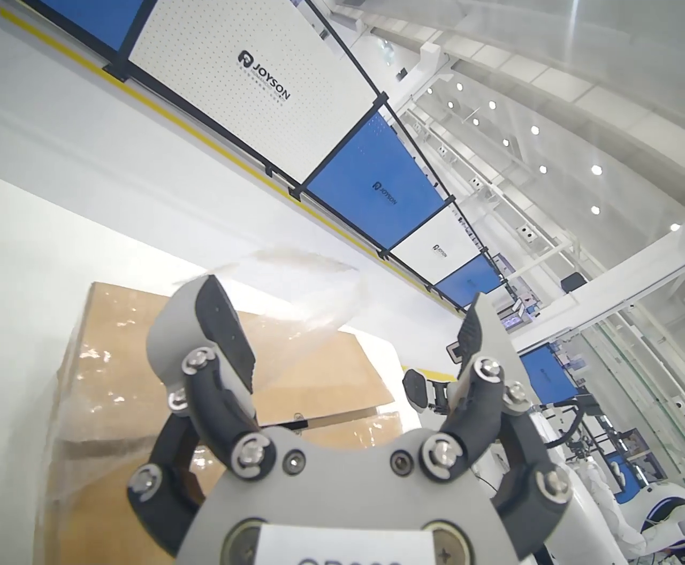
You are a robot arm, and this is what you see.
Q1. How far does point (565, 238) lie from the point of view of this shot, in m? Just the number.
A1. 5.75

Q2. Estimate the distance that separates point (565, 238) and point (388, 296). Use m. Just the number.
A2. 5.54

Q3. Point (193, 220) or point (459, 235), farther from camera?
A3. point (459, 235)

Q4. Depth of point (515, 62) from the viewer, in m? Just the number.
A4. 5.37

